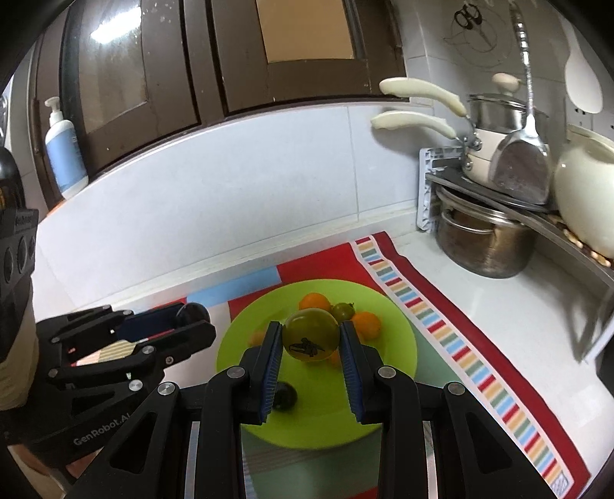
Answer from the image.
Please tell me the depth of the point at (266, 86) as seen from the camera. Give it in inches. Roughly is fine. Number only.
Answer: 12
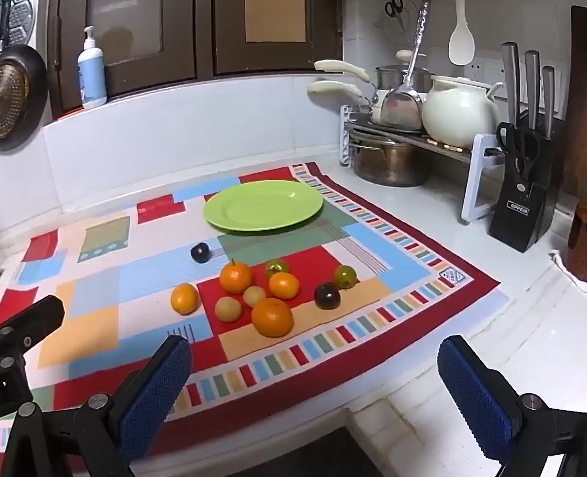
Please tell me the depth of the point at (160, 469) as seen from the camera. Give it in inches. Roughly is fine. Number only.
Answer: 7
